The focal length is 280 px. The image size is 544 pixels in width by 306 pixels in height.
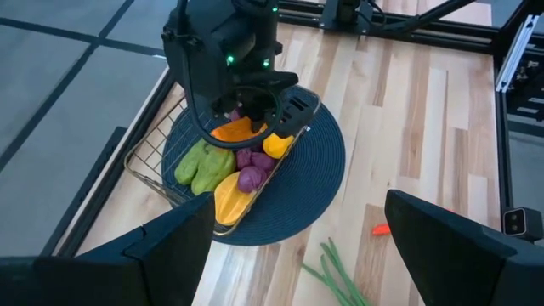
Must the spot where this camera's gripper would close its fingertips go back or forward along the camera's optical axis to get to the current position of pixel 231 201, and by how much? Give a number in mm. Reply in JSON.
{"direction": "forward", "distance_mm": 361}

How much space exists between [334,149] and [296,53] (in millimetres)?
284

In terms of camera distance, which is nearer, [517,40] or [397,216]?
[397,216]

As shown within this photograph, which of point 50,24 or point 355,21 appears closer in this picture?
point 355,21

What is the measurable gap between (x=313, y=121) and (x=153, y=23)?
6.622 feet

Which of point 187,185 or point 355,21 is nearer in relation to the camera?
point 187,185

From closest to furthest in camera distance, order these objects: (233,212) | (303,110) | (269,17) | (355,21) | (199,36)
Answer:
(199,36) → (269,17) → (303,110) → (233,212) → (355,21)

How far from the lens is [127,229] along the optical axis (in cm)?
51.8

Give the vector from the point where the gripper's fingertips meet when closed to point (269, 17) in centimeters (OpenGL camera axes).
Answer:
(-1.5, 15.3, -15.6)

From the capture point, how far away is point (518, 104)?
59.7cm

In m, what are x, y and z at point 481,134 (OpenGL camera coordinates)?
(0.427, 0.044, -0.562)

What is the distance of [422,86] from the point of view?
2.057ft

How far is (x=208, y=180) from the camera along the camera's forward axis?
50.0cm

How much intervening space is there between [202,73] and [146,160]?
1.337ft

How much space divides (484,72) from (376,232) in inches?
18.84

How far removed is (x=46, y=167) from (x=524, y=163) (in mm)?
2079

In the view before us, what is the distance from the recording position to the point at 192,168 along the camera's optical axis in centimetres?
51.9

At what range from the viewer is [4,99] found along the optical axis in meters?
1.82

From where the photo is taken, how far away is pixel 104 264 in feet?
0.16

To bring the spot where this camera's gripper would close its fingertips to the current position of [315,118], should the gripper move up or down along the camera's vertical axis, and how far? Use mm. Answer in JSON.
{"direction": "up", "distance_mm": 101}

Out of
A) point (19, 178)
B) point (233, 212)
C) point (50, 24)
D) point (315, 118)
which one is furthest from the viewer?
point (50, 24)

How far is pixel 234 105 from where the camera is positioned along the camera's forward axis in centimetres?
31.5

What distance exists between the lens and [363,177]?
1.763 ft

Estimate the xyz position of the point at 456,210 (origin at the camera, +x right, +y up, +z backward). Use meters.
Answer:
(0.331, -0.099, -0.497)

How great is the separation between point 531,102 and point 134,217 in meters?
0.88

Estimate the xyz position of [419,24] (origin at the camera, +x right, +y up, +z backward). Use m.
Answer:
(0.346, 0.315, -0.651)

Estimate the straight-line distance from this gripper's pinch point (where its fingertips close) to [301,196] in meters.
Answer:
0.42
